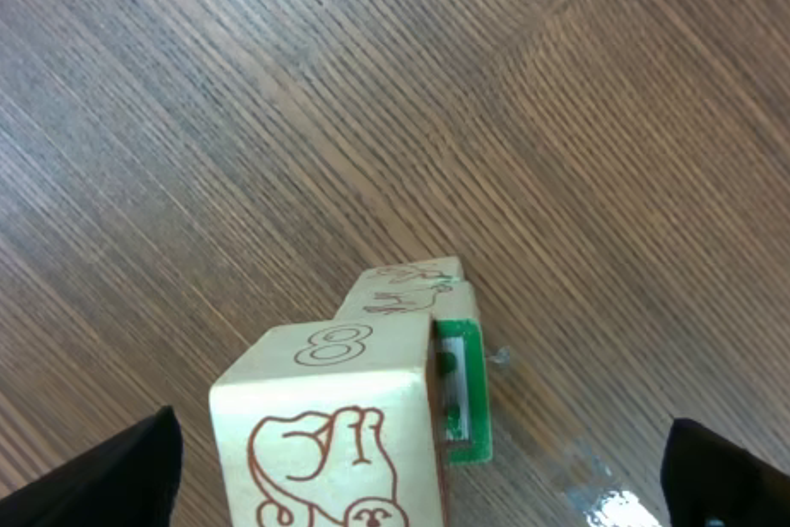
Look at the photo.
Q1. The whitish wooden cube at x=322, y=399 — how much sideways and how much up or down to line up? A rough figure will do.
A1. left 1 centimeter, up 2 centimeters

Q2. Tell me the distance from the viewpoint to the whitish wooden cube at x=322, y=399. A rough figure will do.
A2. about 7 centimeters

